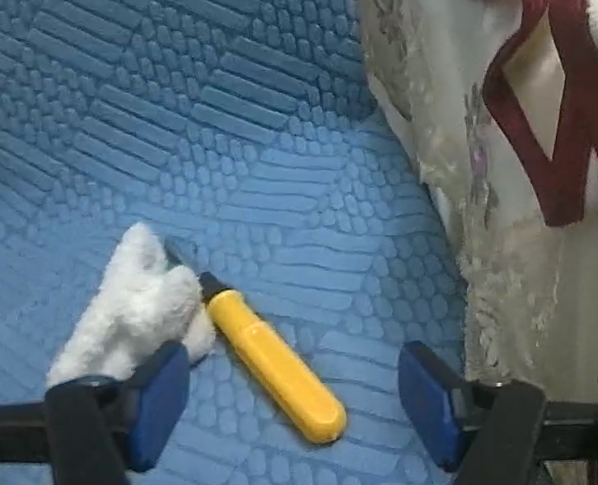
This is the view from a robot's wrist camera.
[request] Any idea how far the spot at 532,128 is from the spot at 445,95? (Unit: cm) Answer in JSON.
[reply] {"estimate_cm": 12.4}
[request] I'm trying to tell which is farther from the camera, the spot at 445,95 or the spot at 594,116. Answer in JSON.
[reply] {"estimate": "spot at 445,95"}
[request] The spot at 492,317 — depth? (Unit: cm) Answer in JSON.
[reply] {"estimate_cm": 22.8}
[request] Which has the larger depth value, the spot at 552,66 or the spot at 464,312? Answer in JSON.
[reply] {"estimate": "spot at 464,312"}
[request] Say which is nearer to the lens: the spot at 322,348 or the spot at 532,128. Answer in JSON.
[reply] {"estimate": "spot at 532,128"}
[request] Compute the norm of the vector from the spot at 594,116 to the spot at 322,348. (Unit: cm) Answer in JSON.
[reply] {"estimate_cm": 17.1}
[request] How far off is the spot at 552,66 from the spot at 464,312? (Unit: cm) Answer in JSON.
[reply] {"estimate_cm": 13.6}
